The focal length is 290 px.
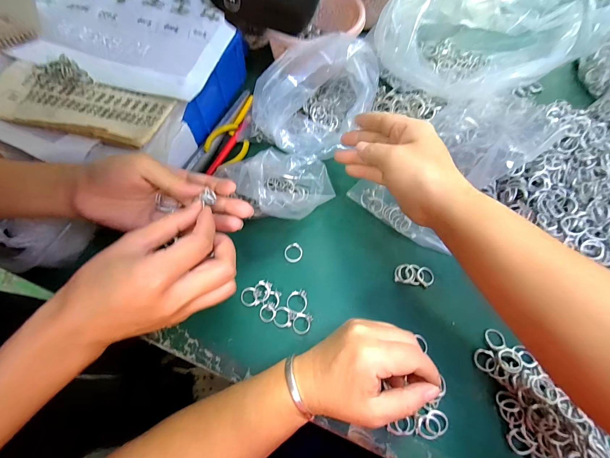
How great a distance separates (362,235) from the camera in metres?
0.366

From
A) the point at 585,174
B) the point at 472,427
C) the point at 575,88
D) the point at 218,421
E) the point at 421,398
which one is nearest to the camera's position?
the point at 421,398

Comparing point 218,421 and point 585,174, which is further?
point 585,174

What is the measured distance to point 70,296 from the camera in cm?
19.1

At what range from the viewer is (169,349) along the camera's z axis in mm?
307

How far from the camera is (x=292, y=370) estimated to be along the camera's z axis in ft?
0.828

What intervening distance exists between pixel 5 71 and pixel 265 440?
1.533 ft

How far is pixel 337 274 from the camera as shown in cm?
34.3

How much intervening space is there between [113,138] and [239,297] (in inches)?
8.12

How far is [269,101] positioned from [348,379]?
11.83 inches

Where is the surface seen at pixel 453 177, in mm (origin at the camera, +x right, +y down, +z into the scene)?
(115, -40, 224)

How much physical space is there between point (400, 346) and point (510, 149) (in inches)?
10.78

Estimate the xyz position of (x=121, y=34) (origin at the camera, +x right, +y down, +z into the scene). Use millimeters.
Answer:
(-227, -240, 358)

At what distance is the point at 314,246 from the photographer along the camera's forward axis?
35.5cm

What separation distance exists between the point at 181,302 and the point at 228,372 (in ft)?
0.462

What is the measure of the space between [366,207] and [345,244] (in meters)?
0.057

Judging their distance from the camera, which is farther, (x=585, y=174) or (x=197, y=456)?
(x=585, y=174)

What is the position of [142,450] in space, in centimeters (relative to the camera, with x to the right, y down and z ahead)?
(-13.1, 17.9, 23.5)

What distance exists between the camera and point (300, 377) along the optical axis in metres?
0.246

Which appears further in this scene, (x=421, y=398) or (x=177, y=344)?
(x=177, y=344)

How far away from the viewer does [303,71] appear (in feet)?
1.116

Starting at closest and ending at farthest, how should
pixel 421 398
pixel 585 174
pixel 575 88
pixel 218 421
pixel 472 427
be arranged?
pixel 421 398
pixel 218 421
pixel 472 427
pixel 585 174
pixel 575 88

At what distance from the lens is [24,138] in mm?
294
